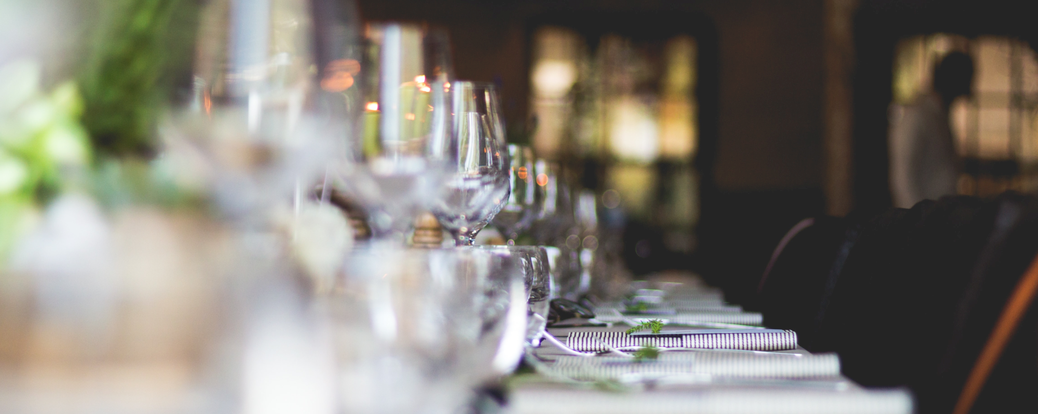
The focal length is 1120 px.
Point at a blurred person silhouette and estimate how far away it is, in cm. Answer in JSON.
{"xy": [928, 135], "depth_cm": 437.7}
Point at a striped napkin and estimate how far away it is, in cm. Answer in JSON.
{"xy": [700, 365], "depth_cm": 88.7}
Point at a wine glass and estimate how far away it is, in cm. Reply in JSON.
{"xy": [399, 127], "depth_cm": 98.5}
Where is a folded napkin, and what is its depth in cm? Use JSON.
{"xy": [688, 339], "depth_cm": 104.6}
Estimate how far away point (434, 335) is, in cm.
77.4
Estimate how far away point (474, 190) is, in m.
1.072
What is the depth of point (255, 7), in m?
0.958
